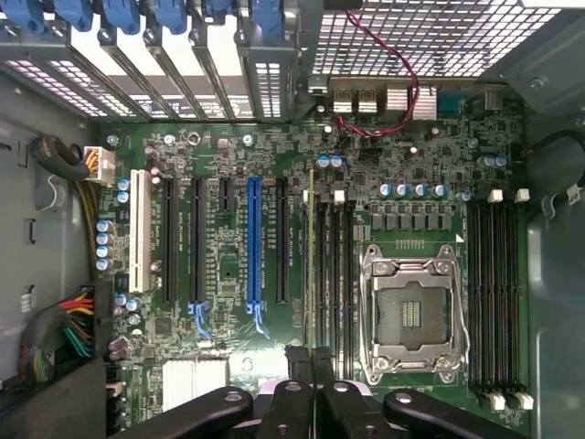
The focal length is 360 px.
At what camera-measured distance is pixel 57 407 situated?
0.615 ft

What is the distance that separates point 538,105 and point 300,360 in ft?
0.716

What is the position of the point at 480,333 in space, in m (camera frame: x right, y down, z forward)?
(0.142, 0.082, 0.269)

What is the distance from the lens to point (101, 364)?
0.233 meters

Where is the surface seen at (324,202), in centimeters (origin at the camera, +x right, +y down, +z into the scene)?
(2.3, -1.5, 25.1)

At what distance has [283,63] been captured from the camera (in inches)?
6.90

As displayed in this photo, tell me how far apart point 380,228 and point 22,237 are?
0.747 feet

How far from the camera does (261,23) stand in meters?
0.152

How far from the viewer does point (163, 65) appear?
0.181 metres

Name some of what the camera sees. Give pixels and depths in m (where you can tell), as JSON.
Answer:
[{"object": "ram", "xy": [311, 237]}, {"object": "motherboard", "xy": [219, 248], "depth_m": 0.266}, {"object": "empty processor socket", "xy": [411, 310], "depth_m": 0.266}]

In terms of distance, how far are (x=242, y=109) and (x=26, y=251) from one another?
156mm

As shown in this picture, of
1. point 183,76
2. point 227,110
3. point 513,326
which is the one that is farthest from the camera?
point 513,326

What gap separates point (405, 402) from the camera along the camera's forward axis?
0.090m

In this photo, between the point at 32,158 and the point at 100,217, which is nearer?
the point at 32,158

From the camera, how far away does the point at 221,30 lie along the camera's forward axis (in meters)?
0.162

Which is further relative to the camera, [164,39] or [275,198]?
[275,198]

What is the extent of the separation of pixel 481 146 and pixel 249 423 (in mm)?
267

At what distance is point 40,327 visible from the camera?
0.197m
